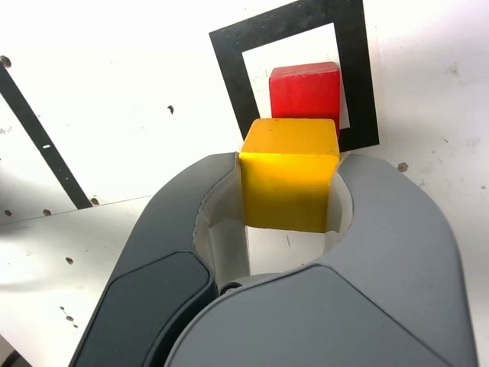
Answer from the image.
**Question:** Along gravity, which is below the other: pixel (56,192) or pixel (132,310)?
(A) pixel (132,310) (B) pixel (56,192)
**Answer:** (B) pixel (56,192)

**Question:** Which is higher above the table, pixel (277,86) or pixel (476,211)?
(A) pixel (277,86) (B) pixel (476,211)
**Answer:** (A) pixel (277,86)

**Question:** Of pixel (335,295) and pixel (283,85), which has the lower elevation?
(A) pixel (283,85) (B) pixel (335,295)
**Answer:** (A) pixel (283,85)

